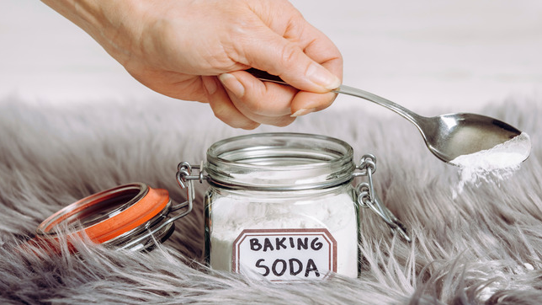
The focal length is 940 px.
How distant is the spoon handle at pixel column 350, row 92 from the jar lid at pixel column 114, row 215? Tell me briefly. Straight line: 15.8 centimeters.
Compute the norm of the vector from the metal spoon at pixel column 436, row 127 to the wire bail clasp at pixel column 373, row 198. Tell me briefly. 7.0 centimeters or so.
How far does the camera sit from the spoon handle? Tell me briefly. I'd say 56.4 centimeters.
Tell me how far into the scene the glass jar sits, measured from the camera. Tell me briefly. I'd say 50.5 centimeters.
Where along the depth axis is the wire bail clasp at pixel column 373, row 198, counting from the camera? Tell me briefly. About 53.7 centimeters.
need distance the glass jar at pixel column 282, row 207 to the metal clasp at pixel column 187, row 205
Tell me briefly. It's about 8.1 centimeters.
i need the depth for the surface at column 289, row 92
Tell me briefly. 58.2 centimeters from the camera.
